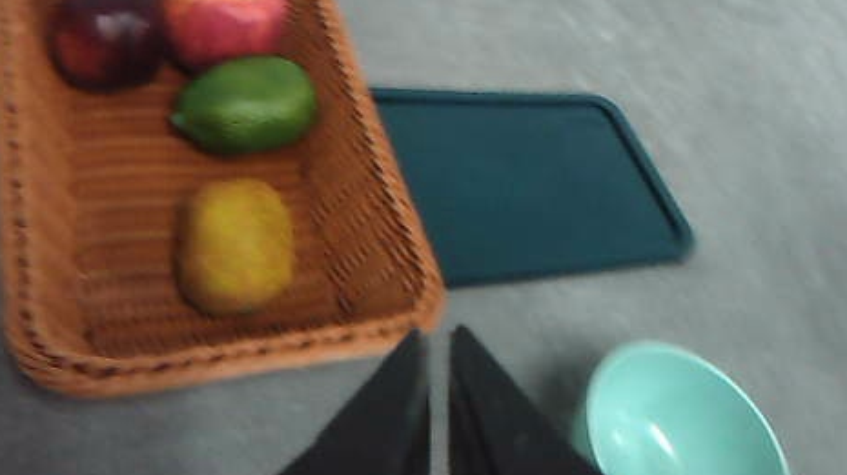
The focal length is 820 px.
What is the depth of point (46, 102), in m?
0.436
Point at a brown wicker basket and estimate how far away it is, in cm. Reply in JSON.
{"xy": [40, 315], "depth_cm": 33.2}
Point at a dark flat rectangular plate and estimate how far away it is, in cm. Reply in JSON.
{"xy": [529, 184], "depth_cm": 59.1}
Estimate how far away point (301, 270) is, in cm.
46.0
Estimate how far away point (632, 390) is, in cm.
47.2
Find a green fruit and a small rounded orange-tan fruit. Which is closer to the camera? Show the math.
Green fruit: pixel (248, 102), depth ≈ 45.7 cm
Small rounded orange-tan fruit: pixel (232, 246), depth ≈ 39.5 cm
Comparison: 39.5 < 45.7
Answer: small rounded orange-tan fruit
